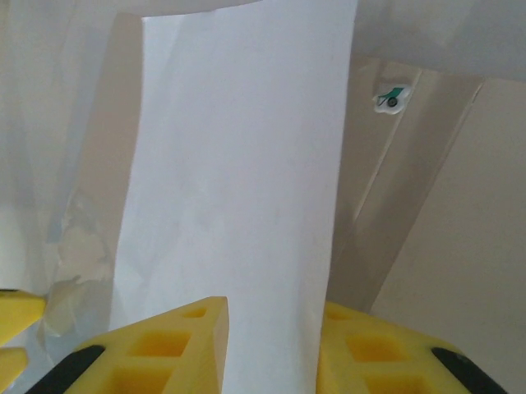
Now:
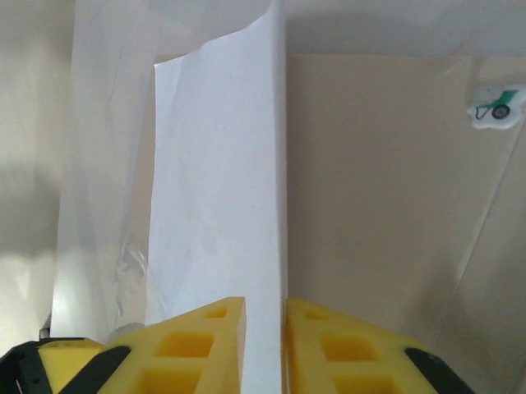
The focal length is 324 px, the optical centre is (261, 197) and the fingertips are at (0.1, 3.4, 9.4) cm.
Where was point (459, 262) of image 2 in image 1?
[356, 206]
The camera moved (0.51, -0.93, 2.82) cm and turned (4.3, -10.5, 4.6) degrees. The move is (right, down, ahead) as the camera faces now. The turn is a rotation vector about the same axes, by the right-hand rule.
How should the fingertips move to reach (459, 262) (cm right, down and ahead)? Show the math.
In image 1: (356, 206)
Lens distortion: small
Without the rotation = (356, 206) rotated by (-4.3, 10.5, -4.6) degrees = (427, 221)
Disparity in y = 221 - 262 = -41 px
Pixels from centre = 221 - 197 = 24 px
Depth = (focal length * move down - pixels from centre * move ahead) / disparity = (324 * (-0.93) - 24 * 2.82) / (-41) = (-301.32 - 67.68) / (-41) = -369 / (-41) = 9.0 cm
Right of the camera = (x - centre x) * depth / focal length = (459 - 261) * 9.0 / 324 = 5.5 cm
Down from the camera = (y - centre y) * depth / focal length = (262 - 197) * 9.0 / 324 = 1.8 cm
From the fingertips = (right, down, depth) - fingertips = (5.5, 1.8, 9.0) - (0.1, 3.4, 9.4) = (5.4, -1.6, -0.4) cm
Between the fingers? no
